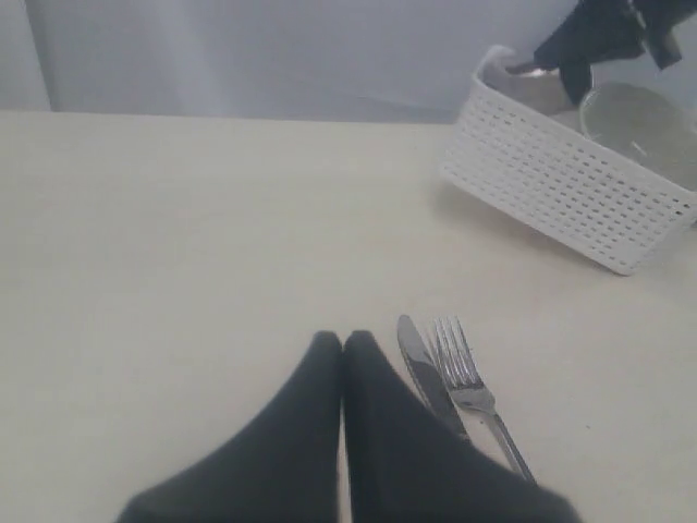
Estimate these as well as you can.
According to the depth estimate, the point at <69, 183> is 49.8 cm from the camera.
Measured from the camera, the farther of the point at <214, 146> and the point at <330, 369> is the point at <214, 146>.
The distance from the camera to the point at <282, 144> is 59.1 cm.
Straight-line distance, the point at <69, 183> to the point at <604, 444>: 47.7 cm.
